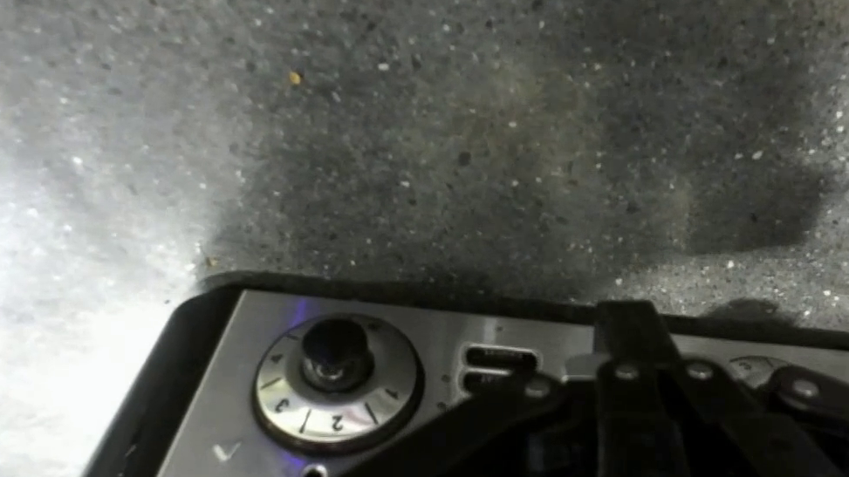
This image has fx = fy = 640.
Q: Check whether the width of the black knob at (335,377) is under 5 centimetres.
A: Yes
